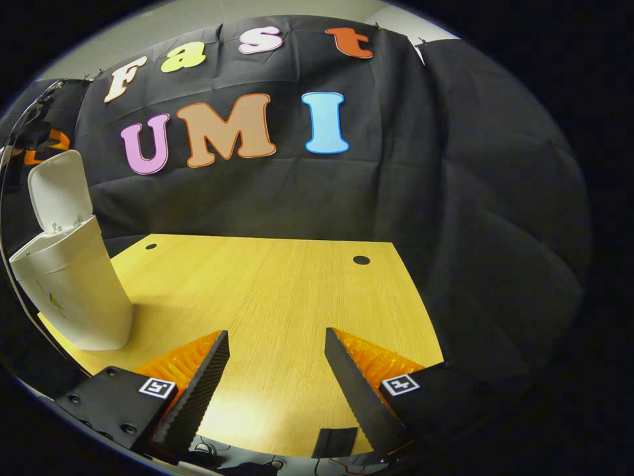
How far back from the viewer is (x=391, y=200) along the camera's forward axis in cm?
90.4

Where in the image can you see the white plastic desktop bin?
[72,291]

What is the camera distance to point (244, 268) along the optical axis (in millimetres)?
647

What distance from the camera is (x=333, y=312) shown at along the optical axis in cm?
48.6

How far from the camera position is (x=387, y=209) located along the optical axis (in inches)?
36.08

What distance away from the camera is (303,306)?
498 mm

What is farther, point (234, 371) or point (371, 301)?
point (371, 301)

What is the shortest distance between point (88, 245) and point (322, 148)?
829 mm

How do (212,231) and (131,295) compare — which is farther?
(212,231)

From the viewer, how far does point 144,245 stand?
74.4 cm

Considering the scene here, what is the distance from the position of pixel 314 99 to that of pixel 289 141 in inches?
9.43

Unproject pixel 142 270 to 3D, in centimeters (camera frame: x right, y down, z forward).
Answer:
(-59.3, 11.4, 56.2)

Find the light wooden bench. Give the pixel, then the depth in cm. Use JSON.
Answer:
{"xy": [277, 291], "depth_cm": 54.8}

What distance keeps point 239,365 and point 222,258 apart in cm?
46.3

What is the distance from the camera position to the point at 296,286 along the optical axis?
57.6 centimetres

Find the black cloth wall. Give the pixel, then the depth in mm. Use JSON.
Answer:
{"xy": [449, 198], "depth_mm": 840}

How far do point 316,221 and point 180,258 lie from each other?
0.57 meters

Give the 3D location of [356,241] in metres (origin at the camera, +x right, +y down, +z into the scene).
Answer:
(0.166, 0.013, 0.903)

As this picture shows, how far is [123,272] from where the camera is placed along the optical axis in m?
0.53

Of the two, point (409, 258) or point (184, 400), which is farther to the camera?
point (409, 258)
